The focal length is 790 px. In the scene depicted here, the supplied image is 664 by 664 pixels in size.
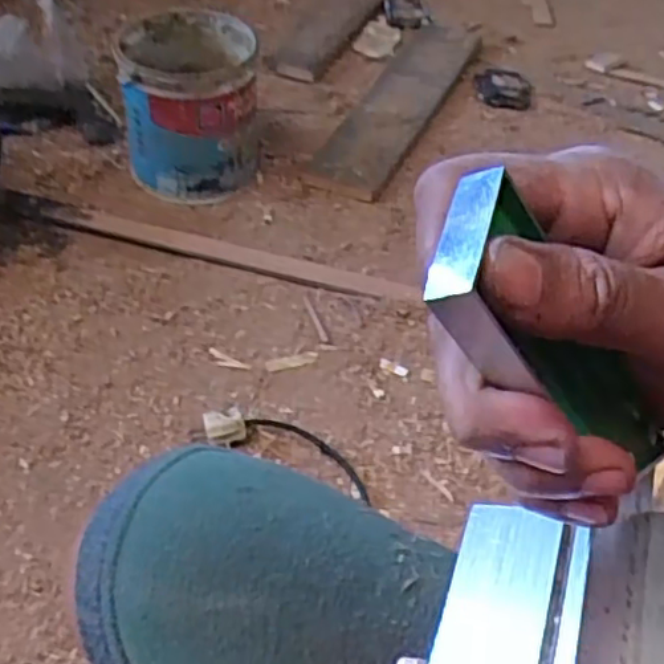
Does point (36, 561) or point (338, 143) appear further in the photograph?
point (338, 143)

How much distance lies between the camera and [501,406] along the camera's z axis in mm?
183

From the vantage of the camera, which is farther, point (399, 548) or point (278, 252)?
point (278, 252)

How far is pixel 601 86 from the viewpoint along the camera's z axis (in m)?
1.498

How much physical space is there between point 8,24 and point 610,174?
45.71 inches

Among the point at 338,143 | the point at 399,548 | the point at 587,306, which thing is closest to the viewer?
the point at 587,306

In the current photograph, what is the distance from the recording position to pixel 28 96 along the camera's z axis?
123.7 cm

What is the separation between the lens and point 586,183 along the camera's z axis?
19.6 centimetres

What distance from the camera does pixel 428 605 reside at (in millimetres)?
303

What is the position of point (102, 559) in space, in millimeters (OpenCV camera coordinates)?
(-89, 89, 307)

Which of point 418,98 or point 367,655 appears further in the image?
point 418,98

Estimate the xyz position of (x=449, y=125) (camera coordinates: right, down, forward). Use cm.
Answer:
(19.8, -34.7, 133.6)

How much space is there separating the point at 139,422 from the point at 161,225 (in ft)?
1.094

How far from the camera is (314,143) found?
1301 mm

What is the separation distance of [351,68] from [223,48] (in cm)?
41.8

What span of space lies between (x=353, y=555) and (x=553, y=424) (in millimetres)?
150

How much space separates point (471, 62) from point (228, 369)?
899mm

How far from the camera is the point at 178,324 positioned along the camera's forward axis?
37.88 inches

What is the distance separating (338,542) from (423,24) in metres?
1.509

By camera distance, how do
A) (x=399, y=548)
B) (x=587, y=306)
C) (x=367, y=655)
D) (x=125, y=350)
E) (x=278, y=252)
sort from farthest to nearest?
(x=278, y=252), (x=125, y=350), (x=399, y=548), (x=367, y=655), (x=587, y=306)

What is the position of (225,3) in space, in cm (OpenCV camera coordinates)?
(-22.9, -71.0, 171.4)

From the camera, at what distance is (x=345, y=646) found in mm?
290

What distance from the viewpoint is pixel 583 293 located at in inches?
6.96
